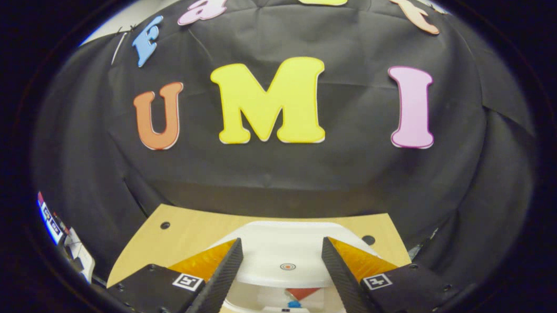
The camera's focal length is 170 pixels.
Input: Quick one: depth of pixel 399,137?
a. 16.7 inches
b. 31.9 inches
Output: a
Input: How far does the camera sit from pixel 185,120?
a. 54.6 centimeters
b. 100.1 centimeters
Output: a
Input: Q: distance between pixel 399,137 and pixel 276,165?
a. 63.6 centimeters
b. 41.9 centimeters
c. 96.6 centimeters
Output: b
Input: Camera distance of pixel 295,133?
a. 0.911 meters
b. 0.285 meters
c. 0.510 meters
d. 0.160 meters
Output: c
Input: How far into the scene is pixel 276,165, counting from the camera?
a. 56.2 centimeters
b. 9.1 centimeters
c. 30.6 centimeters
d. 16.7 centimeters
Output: a
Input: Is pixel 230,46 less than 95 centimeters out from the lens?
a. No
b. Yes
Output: b
